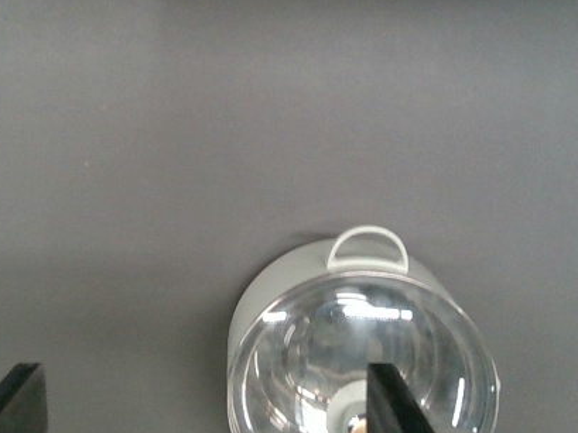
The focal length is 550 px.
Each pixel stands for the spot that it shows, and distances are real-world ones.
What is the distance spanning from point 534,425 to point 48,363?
55.7cm

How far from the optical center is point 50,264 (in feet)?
1.929

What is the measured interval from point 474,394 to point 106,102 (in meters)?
0.469

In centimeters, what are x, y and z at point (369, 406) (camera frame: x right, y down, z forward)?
(2.1, 5.1, 15.1)

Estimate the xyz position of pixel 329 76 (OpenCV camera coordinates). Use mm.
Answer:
(42, -147, 576)

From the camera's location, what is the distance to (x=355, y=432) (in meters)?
0.491

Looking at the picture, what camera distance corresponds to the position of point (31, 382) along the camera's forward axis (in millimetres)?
139

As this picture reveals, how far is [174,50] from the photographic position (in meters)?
0.559

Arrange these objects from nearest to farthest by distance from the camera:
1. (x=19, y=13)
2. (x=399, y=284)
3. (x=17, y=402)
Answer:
(x=17, y=402) < (x=399, y=284) < (x=19, y=13)

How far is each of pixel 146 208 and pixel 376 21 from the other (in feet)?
1.028

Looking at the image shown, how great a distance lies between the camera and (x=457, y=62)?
58.3 centimetres

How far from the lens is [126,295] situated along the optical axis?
0.600 metres

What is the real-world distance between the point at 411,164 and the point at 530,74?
6.03 inches

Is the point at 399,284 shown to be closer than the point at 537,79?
Yes

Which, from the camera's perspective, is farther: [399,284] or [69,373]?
[69,373]

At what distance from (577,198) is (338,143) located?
26.3 cm

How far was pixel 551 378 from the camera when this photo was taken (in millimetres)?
651

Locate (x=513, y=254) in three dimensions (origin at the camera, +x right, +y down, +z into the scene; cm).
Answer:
(24.2, 4.0, 62.3)

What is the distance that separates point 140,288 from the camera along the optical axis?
23.63 inches

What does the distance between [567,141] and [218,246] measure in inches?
15.27

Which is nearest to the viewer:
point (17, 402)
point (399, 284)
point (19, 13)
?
point (17, 402)

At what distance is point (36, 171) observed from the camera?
1.868ft

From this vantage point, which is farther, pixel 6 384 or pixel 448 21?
pixel 448 21
